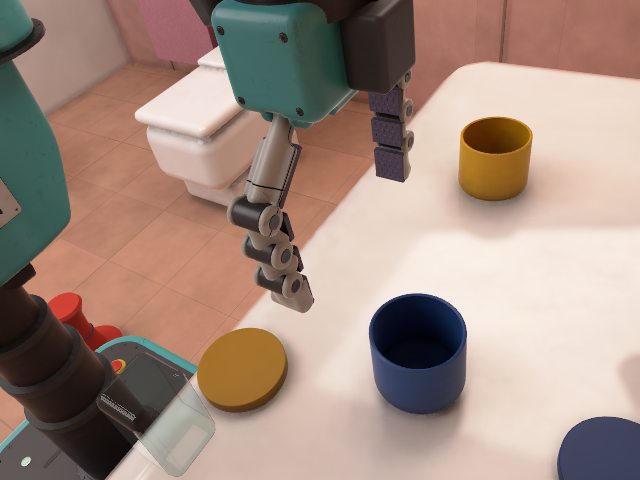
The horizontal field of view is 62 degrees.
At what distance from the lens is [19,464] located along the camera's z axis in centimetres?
115.6

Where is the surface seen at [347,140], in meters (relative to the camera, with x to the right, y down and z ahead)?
(0.119, -0.430, 2.291)

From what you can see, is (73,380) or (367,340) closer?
(367,340)

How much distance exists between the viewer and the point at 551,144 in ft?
1.879

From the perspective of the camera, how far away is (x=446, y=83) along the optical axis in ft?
2.346

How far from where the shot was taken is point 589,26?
5.752 feet

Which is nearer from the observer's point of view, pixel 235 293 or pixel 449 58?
pixel 235 293

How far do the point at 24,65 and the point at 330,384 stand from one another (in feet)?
9.836

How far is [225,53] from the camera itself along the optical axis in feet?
0.776

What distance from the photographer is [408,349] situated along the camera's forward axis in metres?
0.412

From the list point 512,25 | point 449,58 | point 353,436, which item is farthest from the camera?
point 449,58

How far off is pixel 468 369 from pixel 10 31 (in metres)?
0.633

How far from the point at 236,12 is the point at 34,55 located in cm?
308.5

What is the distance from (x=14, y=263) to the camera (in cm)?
71.1

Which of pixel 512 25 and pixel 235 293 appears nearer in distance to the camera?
pixel 235 293

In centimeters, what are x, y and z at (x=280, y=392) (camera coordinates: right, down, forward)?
(-3.0, 11.7, 40.7)

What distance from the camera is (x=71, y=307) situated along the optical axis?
149.3 centimetres

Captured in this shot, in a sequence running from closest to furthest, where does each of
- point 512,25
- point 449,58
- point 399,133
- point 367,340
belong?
point 399,133 → point 367,340 → point 512,25 → point 449,58

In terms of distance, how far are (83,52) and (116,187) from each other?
1182 millimetres

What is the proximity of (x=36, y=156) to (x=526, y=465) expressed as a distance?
0.686 m

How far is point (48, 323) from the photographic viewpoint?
84.5 centimetres

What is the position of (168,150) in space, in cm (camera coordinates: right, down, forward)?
(-53.5, -31.6, 186.8)

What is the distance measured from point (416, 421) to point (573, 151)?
0.351 meters
